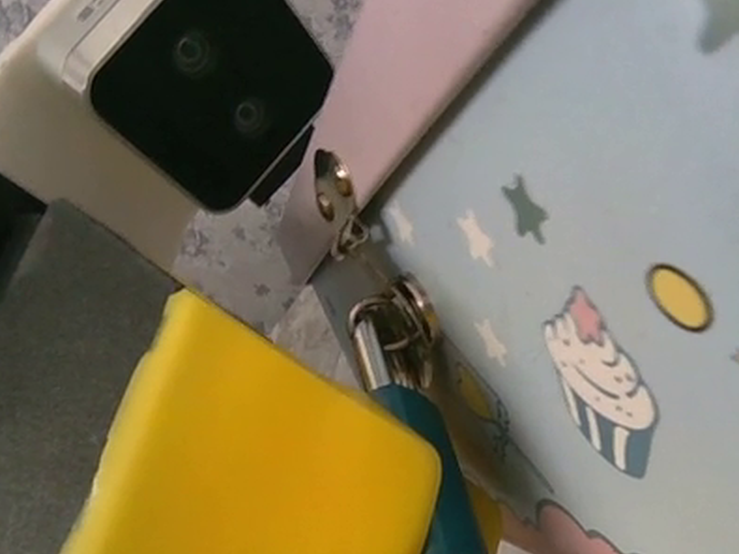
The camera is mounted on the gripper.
Give an estimate of the distance between the surface at 500,141 and the surface at 60,173. Give it in cm. Roughly is fine. Write numbers in words.
Eleven centimetres
Give an estimate of the distance between the surface at 229,502 and the surface at 483,85. Give it in cm. Roughly is fine. Write numbers in words.
Five centimetres
Give an estimate of the distance between the surface at 212,313 and the surface at 509,466. Give it in cm. Roughly is fine. Write numbers in words.
Four centimetres
does the surface at 283,489 sit further than 4.4 centimetres away from the lens
Write 1 for yes and 0 for no.
1
Need to know the nearer one: the surface at 212,313 or the surface at 483,85.
The surface at 483,85
Is the surface at 500,141 nearer to the point the photo was taken from than the surface at 60,173? Write 1 for yes and 0 for no.
1
Please tell me the depth of the surface at 229,502 as seen from the camera. Give it in cm. Roughly is fine. Write numbers in words.
Eight centimetres
If I'm looking through this camera, how far away is the surface at 509,466 (cm)? Roughly is fine. Write numbers in words.
Ten centimetres
